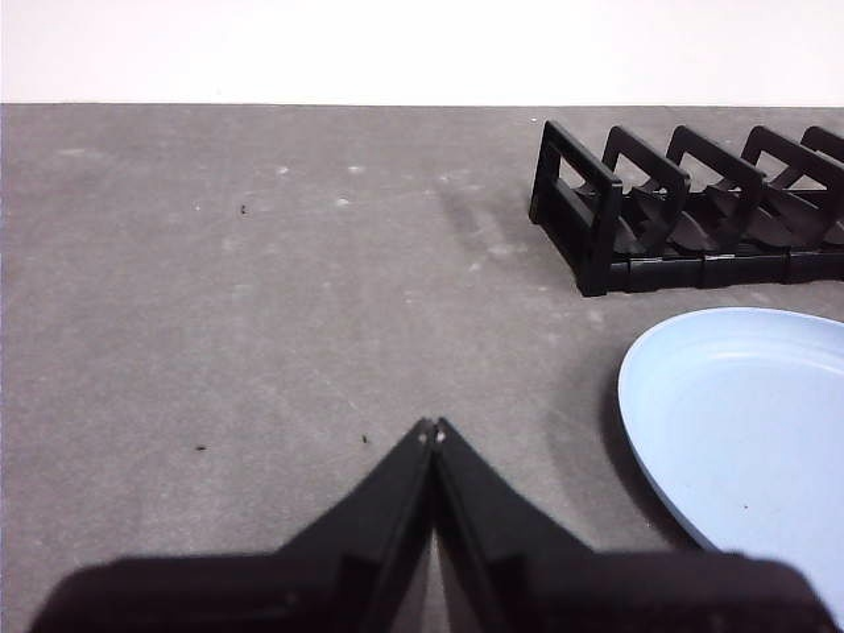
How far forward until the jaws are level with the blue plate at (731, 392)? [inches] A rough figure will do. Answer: 7
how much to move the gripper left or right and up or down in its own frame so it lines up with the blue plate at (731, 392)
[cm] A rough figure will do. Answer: right: 16; down: 7
